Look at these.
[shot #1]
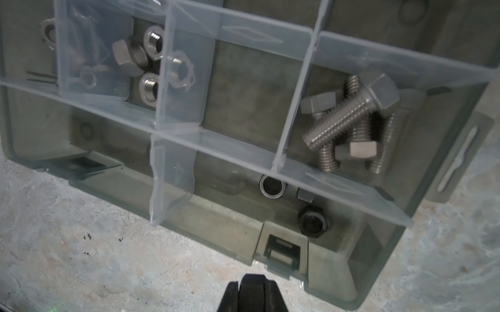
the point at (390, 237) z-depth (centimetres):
10.9
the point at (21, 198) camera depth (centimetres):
25.9
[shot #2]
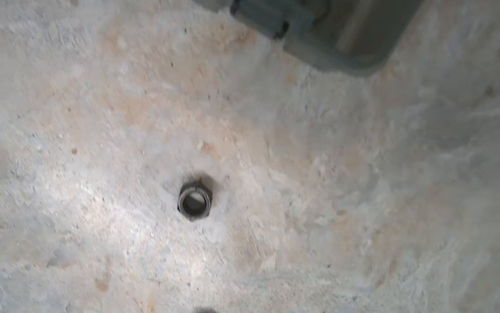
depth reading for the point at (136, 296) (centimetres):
19.7
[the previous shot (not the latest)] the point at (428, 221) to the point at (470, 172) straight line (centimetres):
4.0
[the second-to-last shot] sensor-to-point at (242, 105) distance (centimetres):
16.4
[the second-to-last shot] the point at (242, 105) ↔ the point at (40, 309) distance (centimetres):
43.6
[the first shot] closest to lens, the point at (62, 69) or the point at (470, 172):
point at (470, 172)
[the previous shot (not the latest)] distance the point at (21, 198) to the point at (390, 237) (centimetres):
40.6
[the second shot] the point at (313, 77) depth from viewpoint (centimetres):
18.8
